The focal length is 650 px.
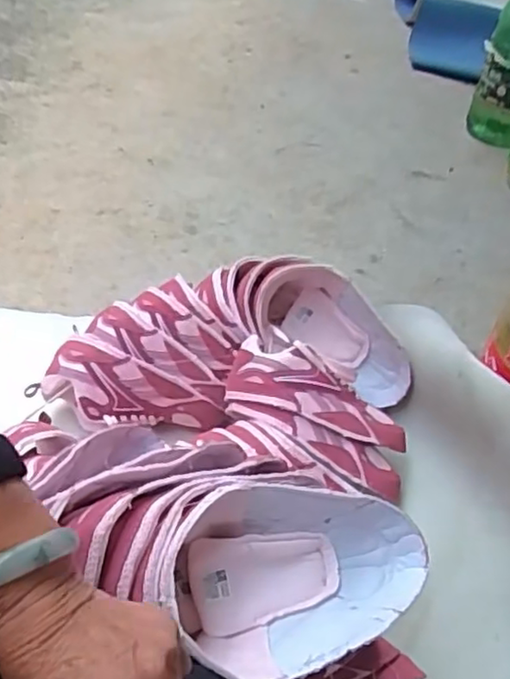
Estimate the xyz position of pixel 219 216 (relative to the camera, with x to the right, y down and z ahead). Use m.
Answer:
(-0.070, -0.224, 1.324)

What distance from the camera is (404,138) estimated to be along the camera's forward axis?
156.9 cm

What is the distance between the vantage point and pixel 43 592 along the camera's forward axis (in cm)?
27.4

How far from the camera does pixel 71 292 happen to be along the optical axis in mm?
1152

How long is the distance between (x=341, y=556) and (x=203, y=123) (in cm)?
125.8

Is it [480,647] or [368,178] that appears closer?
[480,647]

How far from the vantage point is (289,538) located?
0.542m

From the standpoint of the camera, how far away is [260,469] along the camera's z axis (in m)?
0.538

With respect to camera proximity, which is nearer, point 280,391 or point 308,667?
point 308,667

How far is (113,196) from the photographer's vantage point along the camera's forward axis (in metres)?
1.342

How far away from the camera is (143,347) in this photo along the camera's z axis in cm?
90.4

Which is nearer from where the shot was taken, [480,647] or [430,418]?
[480,647]

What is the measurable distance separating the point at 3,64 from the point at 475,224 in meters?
1.199

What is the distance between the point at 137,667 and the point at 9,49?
5.960 feet

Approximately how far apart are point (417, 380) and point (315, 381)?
0.524 ft

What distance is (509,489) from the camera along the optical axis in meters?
0.808

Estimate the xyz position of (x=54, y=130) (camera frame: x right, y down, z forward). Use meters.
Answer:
(-0.436, -0.436, 1.516)

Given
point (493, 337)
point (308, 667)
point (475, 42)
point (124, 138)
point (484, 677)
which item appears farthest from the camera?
point (475, 42)

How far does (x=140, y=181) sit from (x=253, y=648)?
1.112 m

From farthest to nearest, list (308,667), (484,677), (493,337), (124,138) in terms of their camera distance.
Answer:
(124,138) > (493,337) > (484,677) > (308,667)

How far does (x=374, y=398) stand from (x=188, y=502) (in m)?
0.542

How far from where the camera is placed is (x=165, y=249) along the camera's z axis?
4.115 ft

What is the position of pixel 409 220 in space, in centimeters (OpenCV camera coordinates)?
(30.6, -22.4, 138.3)
